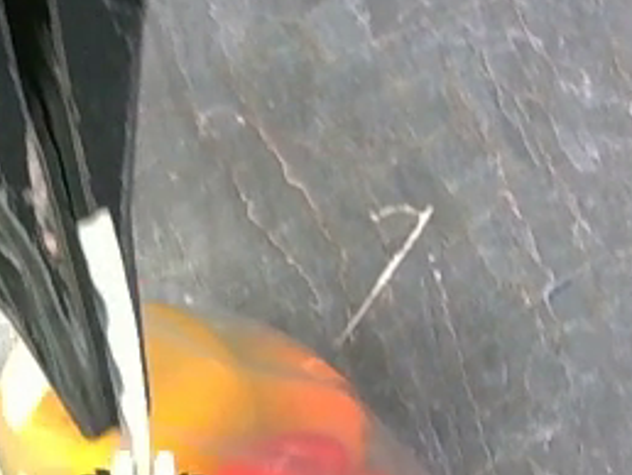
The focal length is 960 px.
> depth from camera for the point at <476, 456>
About 38.7 centimetres from the camera.
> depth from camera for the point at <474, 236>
About 41.0 centimetres from the camera.
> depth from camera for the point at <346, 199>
About 40.7 centimetres from the camera.
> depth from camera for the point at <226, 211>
About 40.0 centimetres from the camera.
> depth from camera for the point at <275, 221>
About 40.1 centimetres from the camera.
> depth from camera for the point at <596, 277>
About 41.2 centimetres from the camera.
